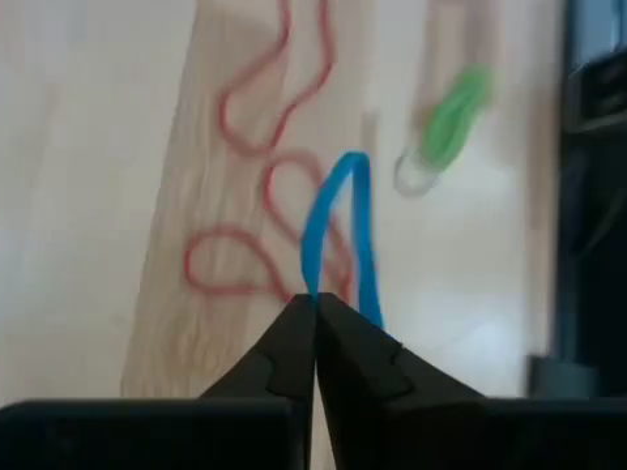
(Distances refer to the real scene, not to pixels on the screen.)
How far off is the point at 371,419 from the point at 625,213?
0.890 ft

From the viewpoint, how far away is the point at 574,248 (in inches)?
10.90

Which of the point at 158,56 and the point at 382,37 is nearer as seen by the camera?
the point at 158,56

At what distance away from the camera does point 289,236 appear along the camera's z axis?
19.2cm

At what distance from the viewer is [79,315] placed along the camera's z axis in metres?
0.150

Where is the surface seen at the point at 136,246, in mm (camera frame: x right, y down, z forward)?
(-70, 4, 162)

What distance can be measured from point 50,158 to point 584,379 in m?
0.299

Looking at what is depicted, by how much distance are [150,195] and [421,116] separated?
5.90 inches

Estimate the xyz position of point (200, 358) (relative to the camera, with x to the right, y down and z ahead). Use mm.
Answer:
(-46, 50, 168)

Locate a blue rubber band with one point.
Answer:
(335, 223)

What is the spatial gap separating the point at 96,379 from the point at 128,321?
0.023 metres

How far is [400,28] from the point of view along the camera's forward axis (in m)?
0.236

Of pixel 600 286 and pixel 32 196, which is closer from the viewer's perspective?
pixel 32 196

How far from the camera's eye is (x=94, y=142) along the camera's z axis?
0.521ft

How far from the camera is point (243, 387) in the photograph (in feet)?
0.196

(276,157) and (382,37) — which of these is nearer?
(276,157)

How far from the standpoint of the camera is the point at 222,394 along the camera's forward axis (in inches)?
2.25

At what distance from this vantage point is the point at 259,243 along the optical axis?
0.185 m
